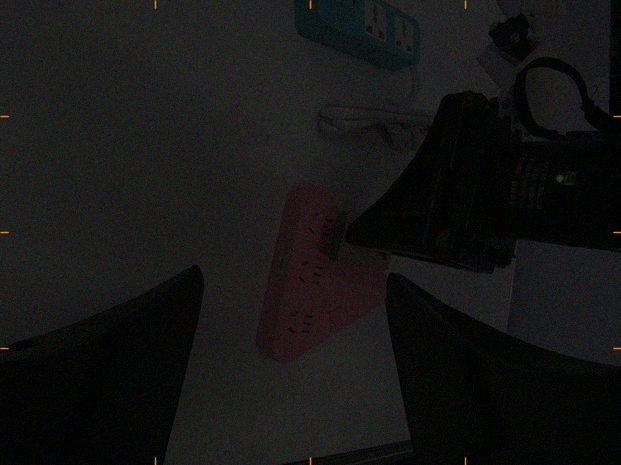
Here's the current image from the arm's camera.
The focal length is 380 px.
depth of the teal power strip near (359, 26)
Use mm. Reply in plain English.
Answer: The picture puts the teal power strip near (359, 26) at a depth of 352 millimetres.
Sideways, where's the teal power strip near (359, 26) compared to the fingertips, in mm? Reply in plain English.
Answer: The left/right gap between the gripper fingers and the teal power strip near (359, 26) measures 49 millimetres to the right.
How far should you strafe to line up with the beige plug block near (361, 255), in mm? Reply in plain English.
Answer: In the left-right direction, the beige plug block near (361, 255) is displaced from the claw by 44 millimetres to the right.
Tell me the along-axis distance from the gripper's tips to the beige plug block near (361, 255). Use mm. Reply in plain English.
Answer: The approach depth from the fingertips to the beige plug block near (361, 255) is about 90 millimetres.
